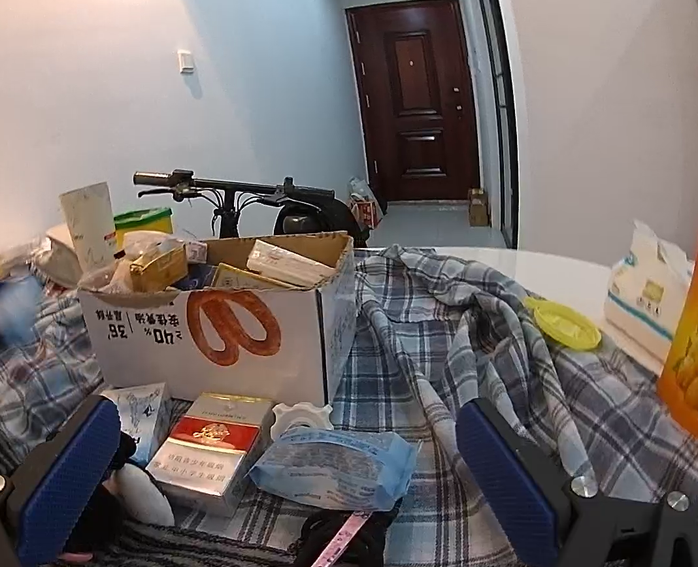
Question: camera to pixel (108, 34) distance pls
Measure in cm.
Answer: about 91.6 centimeters

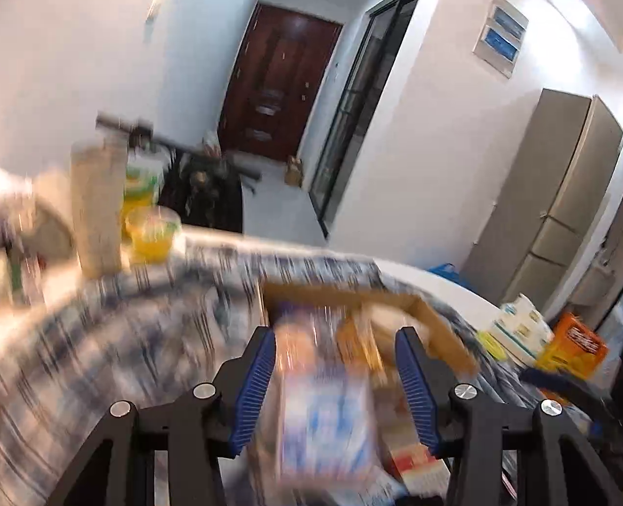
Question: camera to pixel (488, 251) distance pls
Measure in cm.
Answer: about 177.8 centimeters

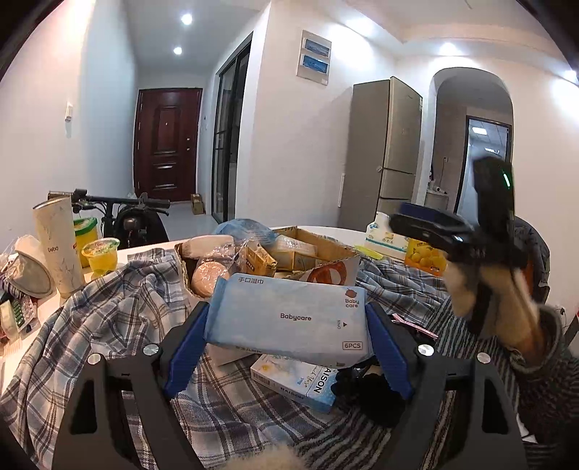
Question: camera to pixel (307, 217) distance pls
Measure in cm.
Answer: about 199.8 centimeters

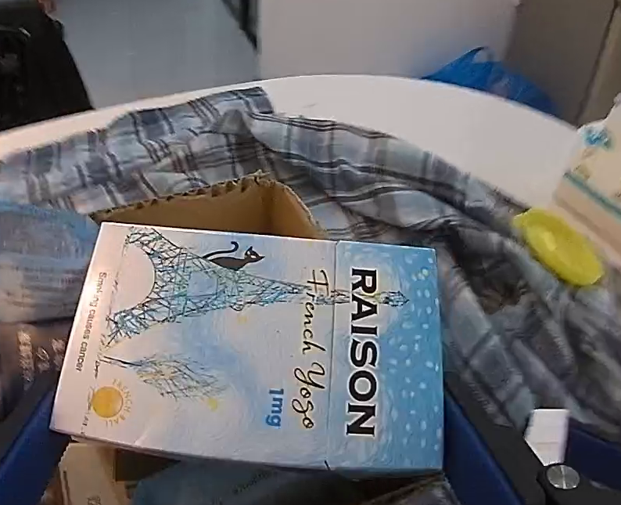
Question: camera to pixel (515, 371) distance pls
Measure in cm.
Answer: about 23.0 centimeters

